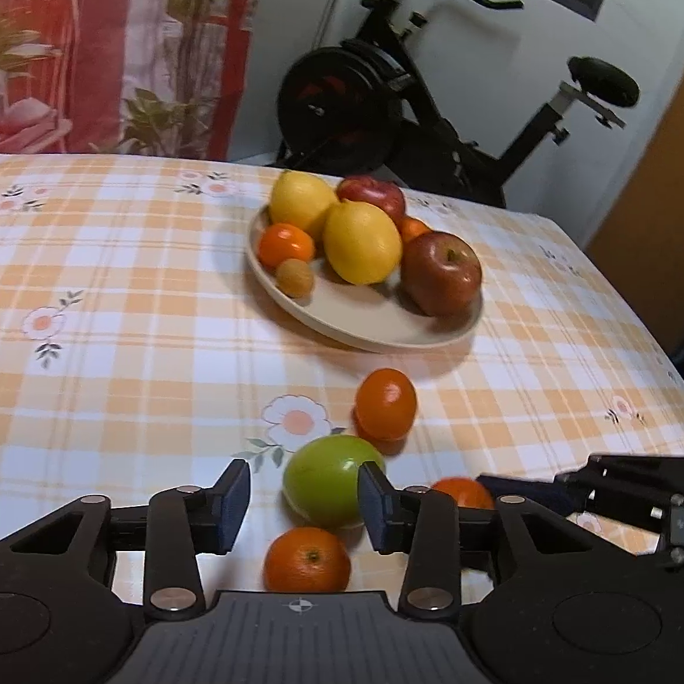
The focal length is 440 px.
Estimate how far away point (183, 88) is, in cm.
73.7
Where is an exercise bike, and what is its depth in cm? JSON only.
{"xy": [340, 97], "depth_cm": 118.3}
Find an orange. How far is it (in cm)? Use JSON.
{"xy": [305, 560], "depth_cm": 16.7}
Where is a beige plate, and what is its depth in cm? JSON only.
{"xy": [373, 318], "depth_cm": 31.4}
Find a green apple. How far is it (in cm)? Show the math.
Pixel: (321, 473)
Edge pixels: (310, 521), (350, 435)
Size in pixels = sqrt((350 - 310)**2 + (521 - 435)**2) = 95 px
True size ~ 4.3 cm
Distance from the camera = focal length * true size / size in pixels = 440 * 4.3 / 95 = 19.9 cm
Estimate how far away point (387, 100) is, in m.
1.097
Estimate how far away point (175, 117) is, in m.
0.773
